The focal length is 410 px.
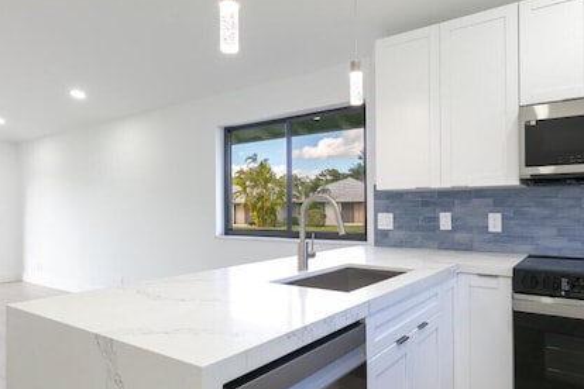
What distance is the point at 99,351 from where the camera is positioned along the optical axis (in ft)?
3.29

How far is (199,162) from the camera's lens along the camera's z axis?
15.0 feet

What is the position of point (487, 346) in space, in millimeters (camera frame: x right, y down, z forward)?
(1044, 809, 2090)

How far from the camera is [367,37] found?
2997mm

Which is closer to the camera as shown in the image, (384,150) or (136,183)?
(384,150)

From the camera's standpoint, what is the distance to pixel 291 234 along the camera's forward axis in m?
3.92

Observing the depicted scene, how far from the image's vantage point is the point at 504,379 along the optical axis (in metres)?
2.04

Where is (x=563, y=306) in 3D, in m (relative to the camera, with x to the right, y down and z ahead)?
(1.27, 0.53, 1.82)

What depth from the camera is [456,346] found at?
2179 millimetres

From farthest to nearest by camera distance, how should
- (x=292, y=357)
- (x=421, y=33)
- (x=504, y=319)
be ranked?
(x=421, y=33)
(x=504, y=319)
(x=292, y=357)

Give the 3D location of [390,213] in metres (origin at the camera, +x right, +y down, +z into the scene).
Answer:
(0.76, 0.15, 3.07)

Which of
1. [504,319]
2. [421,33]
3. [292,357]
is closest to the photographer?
[292,357]

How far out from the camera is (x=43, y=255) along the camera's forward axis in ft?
22.5

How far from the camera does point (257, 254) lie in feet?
13.2

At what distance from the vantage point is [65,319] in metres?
1.15

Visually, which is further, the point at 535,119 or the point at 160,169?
the point at 160,169

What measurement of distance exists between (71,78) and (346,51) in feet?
9.36

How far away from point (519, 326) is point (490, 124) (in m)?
1.12

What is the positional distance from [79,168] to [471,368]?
19.3ft

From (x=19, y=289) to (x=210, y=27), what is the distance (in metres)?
5.74

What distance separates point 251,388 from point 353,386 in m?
0.49

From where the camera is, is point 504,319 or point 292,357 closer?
point 292,357

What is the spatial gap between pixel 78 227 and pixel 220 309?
5.75 metres
